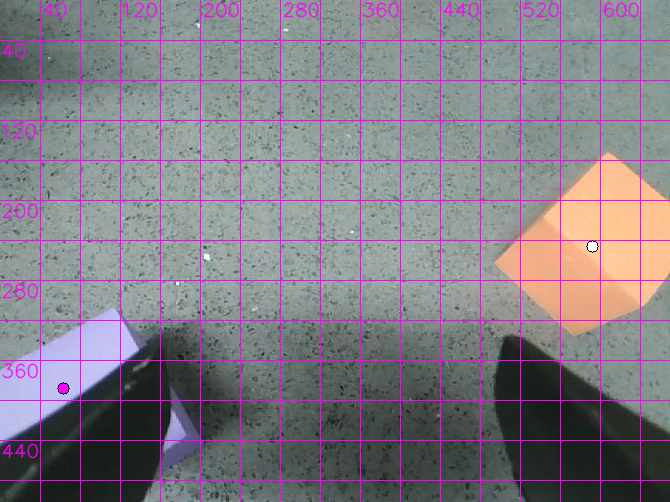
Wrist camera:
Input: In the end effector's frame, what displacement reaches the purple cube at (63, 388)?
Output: 10.3 centimeters to the left, 4.9 centimeters down and 6.3 centimeters forward
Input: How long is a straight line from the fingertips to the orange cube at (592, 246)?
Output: 18.0 centimeters
